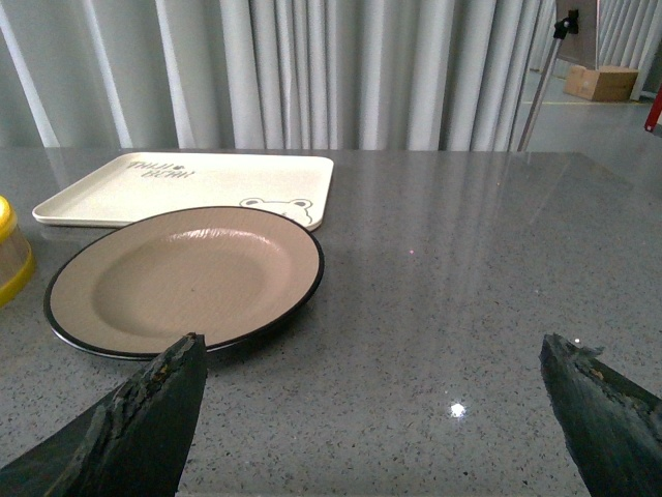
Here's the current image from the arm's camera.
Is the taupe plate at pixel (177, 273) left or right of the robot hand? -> left
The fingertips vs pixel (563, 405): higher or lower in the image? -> higher
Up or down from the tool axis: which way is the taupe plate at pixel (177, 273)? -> down
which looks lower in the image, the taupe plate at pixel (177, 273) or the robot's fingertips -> the robot's fingertips
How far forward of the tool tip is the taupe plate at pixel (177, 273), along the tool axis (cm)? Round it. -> 25 centimeters
